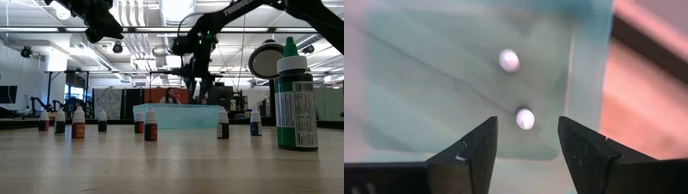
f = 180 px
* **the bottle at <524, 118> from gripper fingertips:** 6 cm.
